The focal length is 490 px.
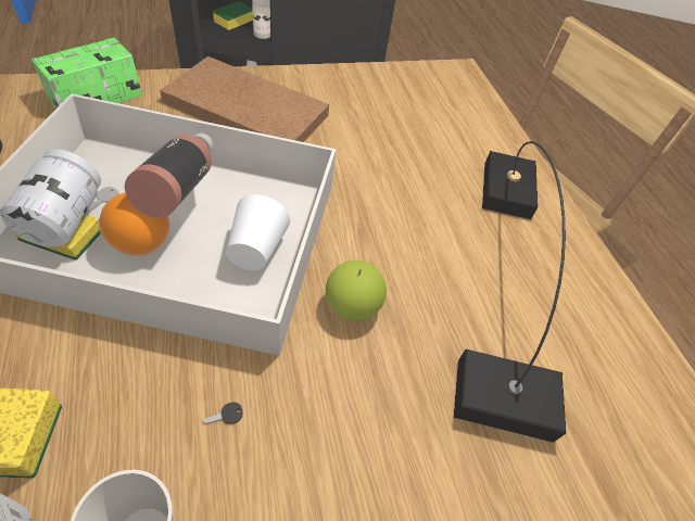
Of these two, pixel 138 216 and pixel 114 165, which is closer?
pixel 138 216

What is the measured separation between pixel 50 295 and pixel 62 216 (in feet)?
0.31

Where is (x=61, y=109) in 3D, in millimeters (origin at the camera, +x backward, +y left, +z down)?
(-701, 410, -217)

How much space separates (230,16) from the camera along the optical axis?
5.087ft

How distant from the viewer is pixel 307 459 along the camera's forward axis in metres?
0.51

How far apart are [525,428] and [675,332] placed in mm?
1574

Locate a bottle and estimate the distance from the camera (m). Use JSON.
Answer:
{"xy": [169, 175], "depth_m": 0.564}

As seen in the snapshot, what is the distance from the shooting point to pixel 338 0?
1.23 m

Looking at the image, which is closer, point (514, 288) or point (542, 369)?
point (542, 369)

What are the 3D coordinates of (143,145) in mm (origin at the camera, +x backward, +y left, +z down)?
(-770, 320, -180)

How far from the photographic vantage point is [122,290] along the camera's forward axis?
0.53m

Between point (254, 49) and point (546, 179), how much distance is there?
1.06m

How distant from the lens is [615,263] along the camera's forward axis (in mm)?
733

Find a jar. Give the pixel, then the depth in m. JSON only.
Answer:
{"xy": [52, 199], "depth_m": 0.570}

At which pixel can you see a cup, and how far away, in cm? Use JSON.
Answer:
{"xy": [256, 231], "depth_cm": 60.7}

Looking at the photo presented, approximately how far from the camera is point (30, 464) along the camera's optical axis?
18.32 inches

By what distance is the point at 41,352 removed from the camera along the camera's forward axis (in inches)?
21.81

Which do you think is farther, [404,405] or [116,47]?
[116,47]

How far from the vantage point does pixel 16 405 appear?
0.48 metres

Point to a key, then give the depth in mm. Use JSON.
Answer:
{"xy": [227, 414], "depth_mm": 530}

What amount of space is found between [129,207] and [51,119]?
0.740ft
